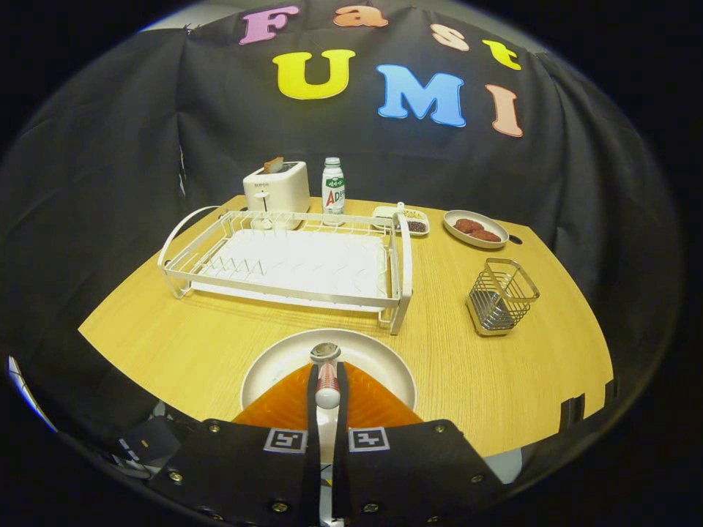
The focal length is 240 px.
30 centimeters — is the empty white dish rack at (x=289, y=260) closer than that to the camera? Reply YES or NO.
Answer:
NO
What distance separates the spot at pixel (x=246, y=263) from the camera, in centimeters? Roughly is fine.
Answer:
approx. 44 centimeters
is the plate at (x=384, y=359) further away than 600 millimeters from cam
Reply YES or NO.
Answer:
NO
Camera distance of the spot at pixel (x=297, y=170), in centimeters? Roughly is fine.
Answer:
approx. 55 centimeters
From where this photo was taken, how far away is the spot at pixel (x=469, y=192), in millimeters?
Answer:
approx. 883 millimeters
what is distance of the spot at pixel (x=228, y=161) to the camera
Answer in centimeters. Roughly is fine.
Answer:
approx. 80 centimeters
